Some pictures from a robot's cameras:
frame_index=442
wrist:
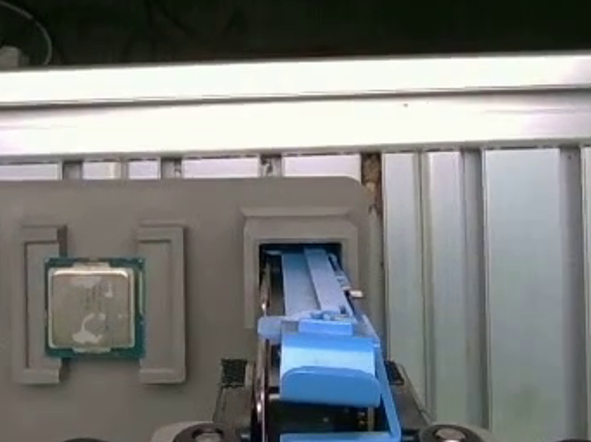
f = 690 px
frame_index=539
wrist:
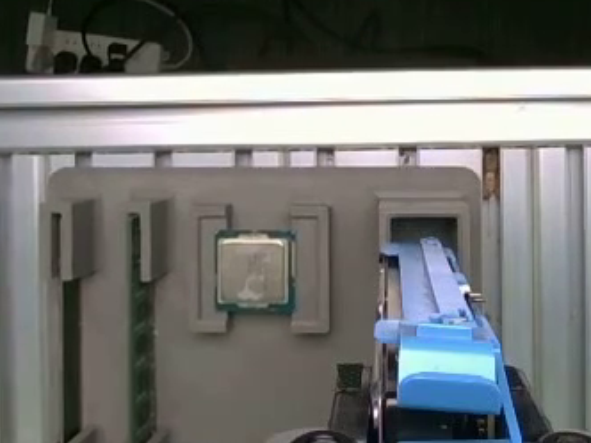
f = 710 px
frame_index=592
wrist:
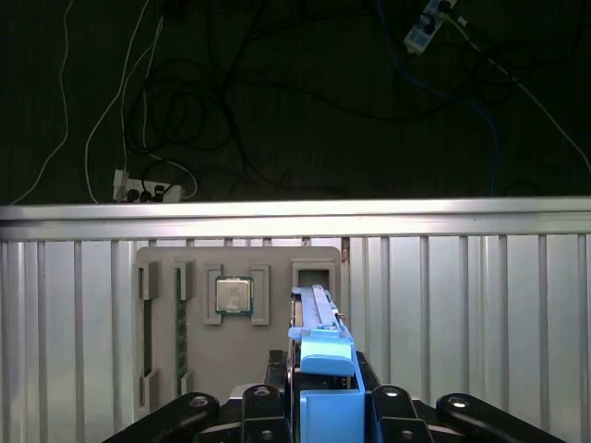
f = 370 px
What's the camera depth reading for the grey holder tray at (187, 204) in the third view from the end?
27.0 centimetres
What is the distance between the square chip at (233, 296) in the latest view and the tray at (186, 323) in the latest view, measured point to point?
5.8 centimetres
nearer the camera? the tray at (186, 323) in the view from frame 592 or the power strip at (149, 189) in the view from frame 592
The tray
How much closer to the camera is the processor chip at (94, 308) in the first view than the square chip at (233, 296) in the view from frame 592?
9.7 centimetres
